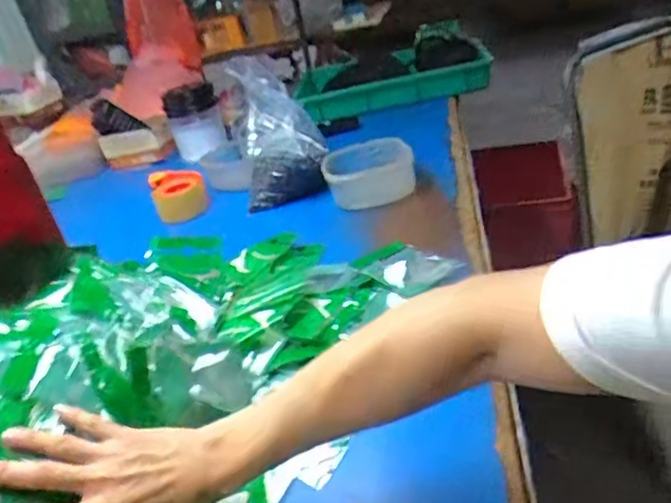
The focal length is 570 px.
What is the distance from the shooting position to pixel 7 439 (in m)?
0.46

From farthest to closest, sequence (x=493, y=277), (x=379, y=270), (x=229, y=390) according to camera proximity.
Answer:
1. (x=379, y=270)
2. (x=229, y=390)
3. (x=493, y=277)

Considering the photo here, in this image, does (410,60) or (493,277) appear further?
(410,60)

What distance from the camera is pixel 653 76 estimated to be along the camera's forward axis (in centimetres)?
162.0

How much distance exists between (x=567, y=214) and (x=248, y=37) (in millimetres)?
1405

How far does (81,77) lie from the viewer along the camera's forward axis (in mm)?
2114

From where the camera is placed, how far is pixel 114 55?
6.928ft

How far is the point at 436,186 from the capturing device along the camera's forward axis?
3.633 ft

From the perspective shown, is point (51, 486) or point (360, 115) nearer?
point (51, 486)

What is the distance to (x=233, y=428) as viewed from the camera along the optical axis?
17.38 inches

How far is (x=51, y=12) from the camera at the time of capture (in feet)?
6.61

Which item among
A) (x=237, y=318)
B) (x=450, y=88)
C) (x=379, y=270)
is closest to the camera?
(x=237, y=318)

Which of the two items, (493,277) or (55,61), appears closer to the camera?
(493,277)

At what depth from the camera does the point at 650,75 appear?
5.292 feet

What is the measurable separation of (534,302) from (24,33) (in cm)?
214.8

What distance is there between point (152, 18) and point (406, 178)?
1388mm

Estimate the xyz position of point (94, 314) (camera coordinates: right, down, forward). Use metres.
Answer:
(-0.257, 0.067, 0.612)

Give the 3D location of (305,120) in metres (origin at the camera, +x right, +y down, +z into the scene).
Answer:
(-0.063, -0.278, 1.199)

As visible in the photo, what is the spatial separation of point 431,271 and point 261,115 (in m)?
0.63

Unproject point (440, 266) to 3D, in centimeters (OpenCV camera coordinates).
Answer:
(14.8, 2.1, 78.8)

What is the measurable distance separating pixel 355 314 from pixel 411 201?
443 millimetres

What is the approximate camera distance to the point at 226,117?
5.337 feet

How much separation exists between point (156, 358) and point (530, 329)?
35.1 centimetres
